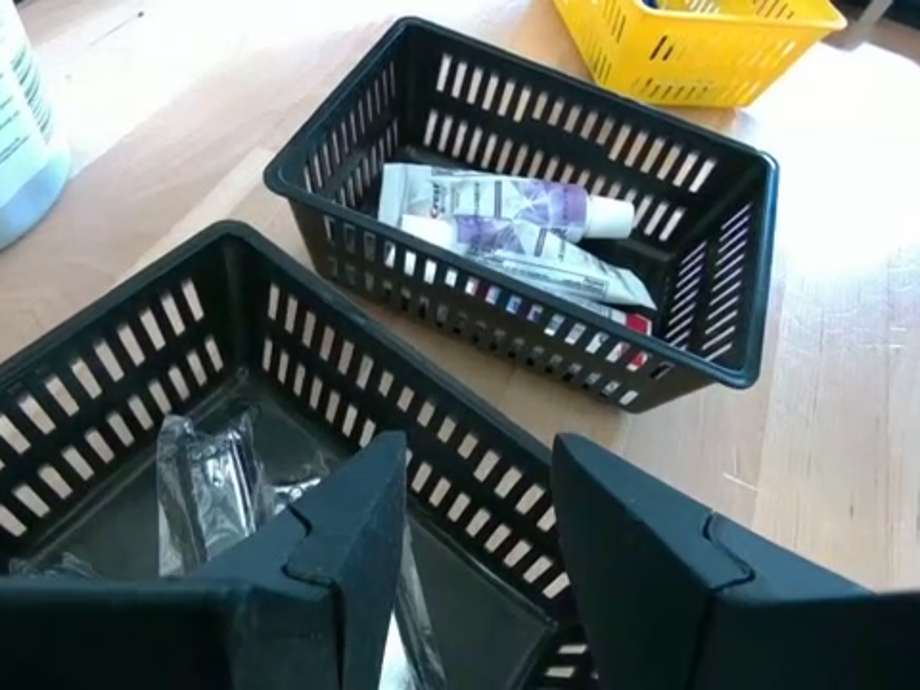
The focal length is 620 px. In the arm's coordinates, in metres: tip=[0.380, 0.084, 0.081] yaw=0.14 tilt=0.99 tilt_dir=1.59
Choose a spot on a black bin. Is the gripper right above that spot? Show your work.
Black bin: pixel (52, 441)
Spot straight below the gripper: (403, 591)
Error right in the image ≈ -0.095 m
Error up in the image ≈ 0.023 m
Image right, in the arm's axes = (cos(yaw), sin(yaw)) = (cos(0.14), sin(0.14)) = (0.990, 0.140)
Image up, in the arm's axes = (-sin(yaw), cos(yaw)) = (-0.140, 0.990)
Move = error right · image right + error up · image up = -0.095 · (0.990, 0.140) + 0.023 · (-0.140, 0.990) = (-0.097, 0.009) m
Goal = tip + move = (0.380, 0.084) + (-0.097, 0.009) = (0.283, 0.093) m
Distance to move = √((-0.097)² + 0.009²) = 0.097 m
Lined up (within 0.02 m)? 0.097 ≥ 0.02, so no
